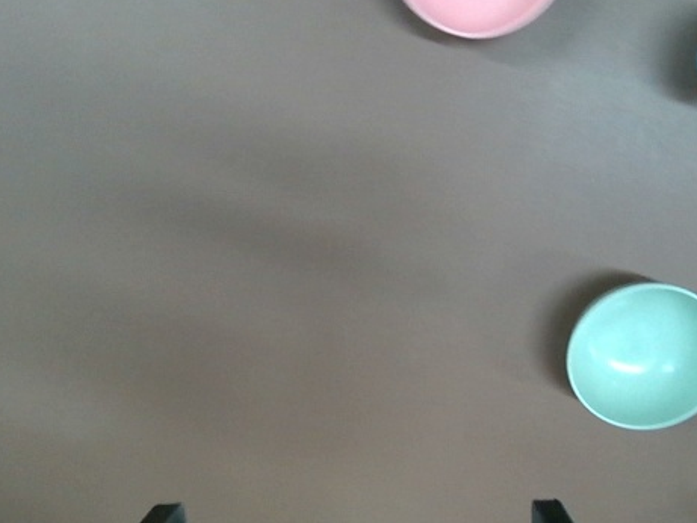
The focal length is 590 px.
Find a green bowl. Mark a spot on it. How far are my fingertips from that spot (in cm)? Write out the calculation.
Where the fingertips would meet: at (361, 508), depth: about 16.4 cm
Green bowl: at (649, 349), depth: about 53.8 cm
Ahead = object depth - fingertip depth = 53.8 - 16.4 = 37.4 cm
Right of the fingertips: about 24.1 cm
Down from the fingertips: about -1.0 cm
Straight-line distance = sqrt(ahead^2 + right^2 + down^2) = sqrt(37.4^2 + 24.1^2 + (-1.0)^2) = 44.5 cm
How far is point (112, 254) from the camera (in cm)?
57.8
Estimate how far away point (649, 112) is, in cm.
48.9
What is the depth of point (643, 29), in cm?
47.1
